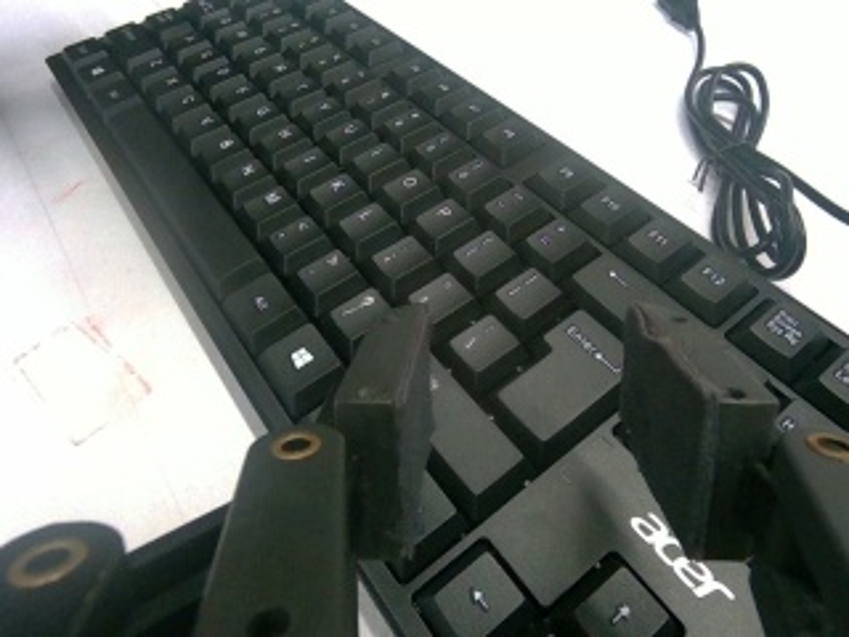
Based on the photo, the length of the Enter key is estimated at 0.04 meters.
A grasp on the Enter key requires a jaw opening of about 0.02 meters.
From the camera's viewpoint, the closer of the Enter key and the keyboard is the Enter key.
